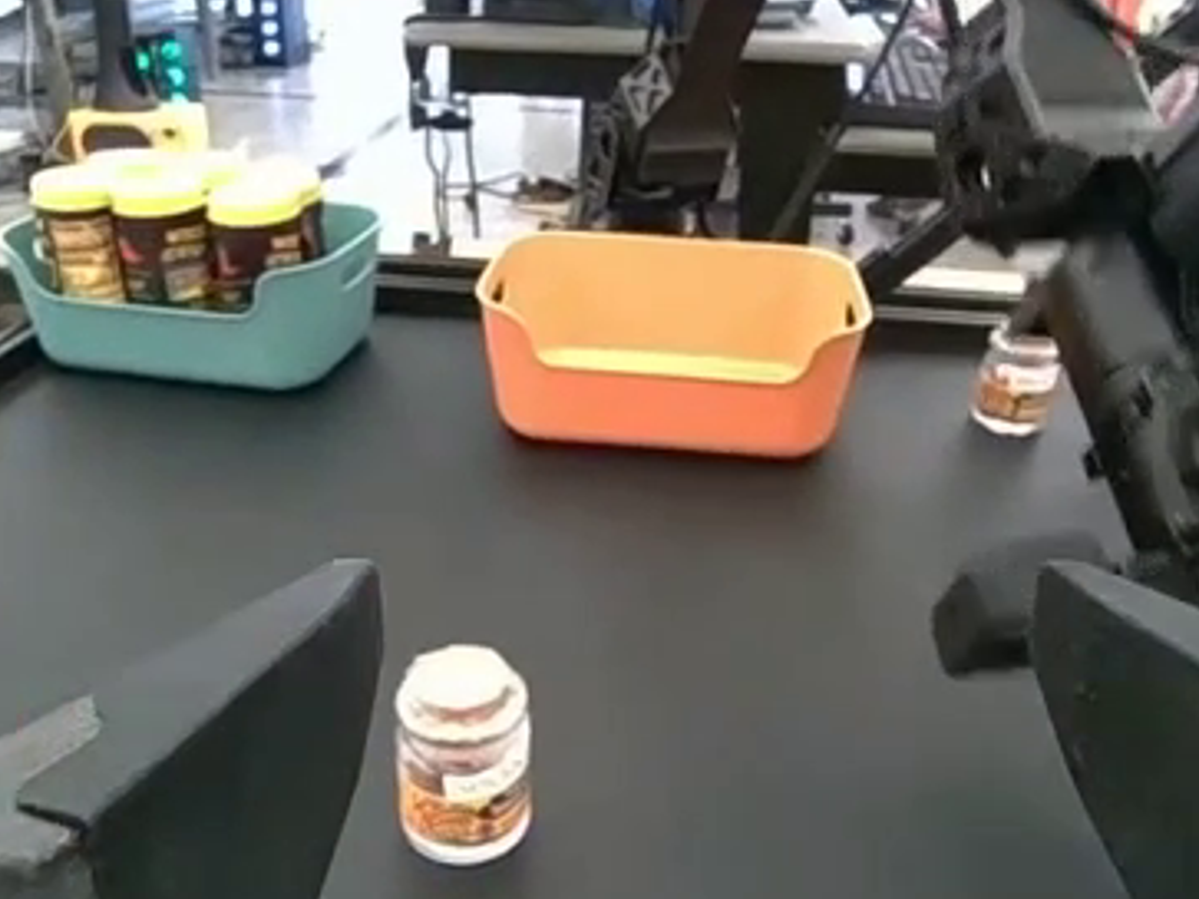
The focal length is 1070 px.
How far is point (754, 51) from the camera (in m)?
1.02
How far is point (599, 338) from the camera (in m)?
0.67
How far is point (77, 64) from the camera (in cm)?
408.5
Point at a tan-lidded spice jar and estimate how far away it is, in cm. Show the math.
Pixel: (460, 705)
Endpoints: (464, 646), (464, 864)
Size in the image = 864 − 646 = 218 px
Physical size ≈ 6.6 cm
Depth = focal length × physical size ÷ size in the image = 1070 × 6.6 ÷ 218 = 32.4 cm
